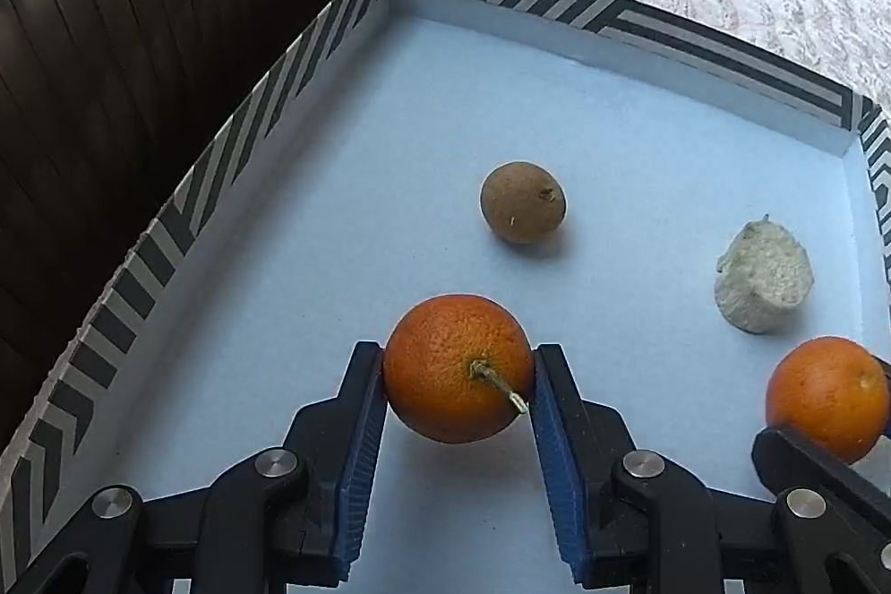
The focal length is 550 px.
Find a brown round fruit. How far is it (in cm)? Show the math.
Position in the image: (523, 202)
Endpoints: (503, 164), (542, 241)
Apparent size = sqrt((542 - 503)^2 + (241 - 164)^2) = 86 px
True size ≈ 2.5 cm
Distance = focal length * true size / apparent size = 550 * 2.5 / 86 = 16.0 cm
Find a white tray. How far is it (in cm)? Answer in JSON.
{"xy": [302, 219], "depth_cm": 17.2}
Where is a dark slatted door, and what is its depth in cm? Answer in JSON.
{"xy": [60, 4], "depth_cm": 19.5}
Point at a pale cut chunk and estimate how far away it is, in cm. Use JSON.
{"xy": [765, 287], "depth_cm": 14.8}
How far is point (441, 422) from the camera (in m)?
0.104
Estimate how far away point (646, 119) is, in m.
0.209
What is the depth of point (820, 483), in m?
0.090
